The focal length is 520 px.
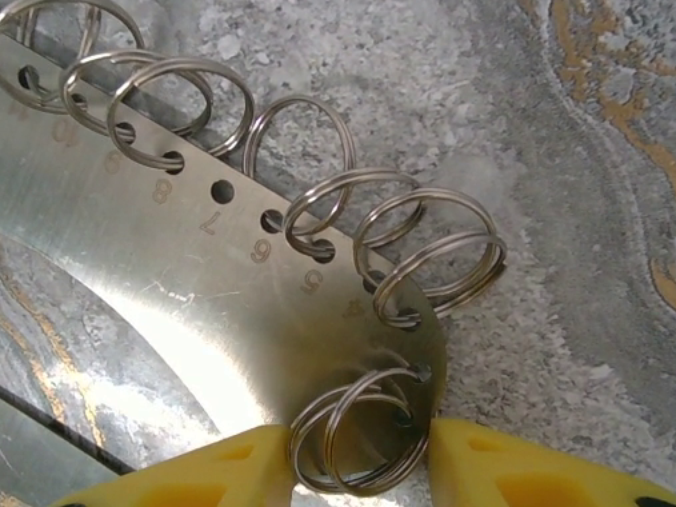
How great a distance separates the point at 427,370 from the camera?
0.299 ft

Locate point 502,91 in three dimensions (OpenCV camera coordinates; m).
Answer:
(0.027, -0.027, 0.084)

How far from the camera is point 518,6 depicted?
8.2 centimetres

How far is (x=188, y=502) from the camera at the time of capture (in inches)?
2.89

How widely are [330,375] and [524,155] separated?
5.0 cm

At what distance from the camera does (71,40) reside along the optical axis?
9.3 cm

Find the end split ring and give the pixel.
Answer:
[359, 438]

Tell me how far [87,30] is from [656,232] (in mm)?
104

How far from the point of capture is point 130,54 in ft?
0.295

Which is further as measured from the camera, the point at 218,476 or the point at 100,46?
the point at 100,46

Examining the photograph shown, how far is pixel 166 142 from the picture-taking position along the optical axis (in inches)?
3.56

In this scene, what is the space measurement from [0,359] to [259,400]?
0.179ft

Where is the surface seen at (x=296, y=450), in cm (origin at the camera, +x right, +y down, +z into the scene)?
(-0.7, 3.5, 9.3)

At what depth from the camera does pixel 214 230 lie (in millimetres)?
91

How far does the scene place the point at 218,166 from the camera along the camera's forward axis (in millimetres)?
90

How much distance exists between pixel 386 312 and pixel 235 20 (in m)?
0.056

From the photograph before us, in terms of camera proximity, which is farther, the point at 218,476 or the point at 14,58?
the point at 14,58
